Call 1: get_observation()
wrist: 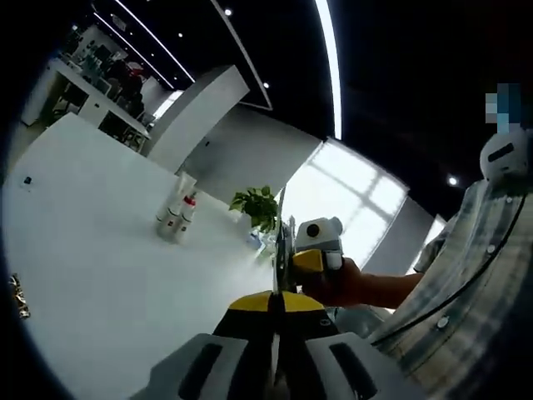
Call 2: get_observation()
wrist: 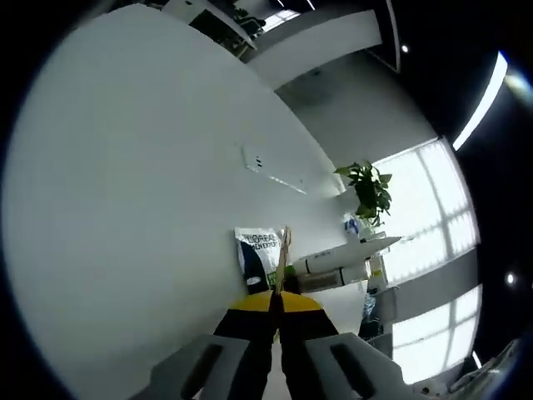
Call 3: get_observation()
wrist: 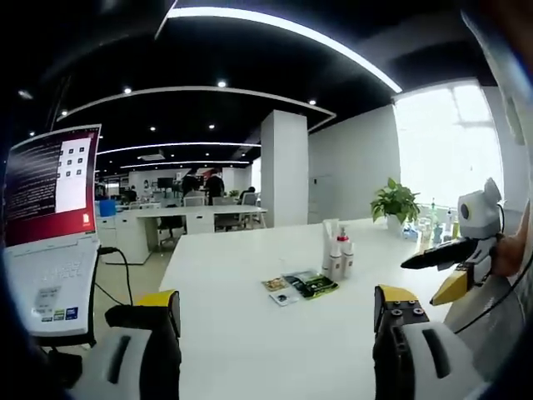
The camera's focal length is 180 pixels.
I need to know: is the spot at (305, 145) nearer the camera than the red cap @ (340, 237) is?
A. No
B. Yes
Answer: A.
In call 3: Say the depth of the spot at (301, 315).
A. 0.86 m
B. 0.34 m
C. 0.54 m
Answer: B.
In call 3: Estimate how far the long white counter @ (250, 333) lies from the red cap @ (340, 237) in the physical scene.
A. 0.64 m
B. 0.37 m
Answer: B.
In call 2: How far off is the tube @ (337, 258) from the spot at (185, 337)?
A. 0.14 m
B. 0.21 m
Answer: B.
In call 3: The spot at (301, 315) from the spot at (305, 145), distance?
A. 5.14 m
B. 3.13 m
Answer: B.
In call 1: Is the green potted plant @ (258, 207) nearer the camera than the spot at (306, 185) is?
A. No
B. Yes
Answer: B.
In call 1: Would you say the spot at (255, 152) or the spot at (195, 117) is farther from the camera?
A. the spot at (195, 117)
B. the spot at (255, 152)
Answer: B.
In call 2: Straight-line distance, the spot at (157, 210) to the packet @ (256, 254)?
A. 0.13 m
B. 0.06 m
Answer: A.
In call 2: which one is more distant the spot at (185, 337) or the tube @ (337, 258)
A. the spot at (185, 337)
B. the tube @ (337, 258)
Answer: B.
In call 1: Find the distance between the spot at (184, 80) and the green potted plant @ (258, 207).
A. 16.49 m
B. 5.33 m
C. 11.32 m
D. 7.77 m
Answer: B.
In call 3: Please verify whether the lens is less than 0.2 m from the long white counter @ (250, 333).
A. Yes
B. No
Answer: B.
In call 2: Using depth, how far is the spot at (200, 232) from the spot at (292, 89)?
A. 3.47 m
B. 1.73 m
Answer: A.
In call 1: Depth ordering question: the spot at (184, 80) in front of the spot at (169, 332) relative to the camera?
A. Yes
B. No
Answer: B.
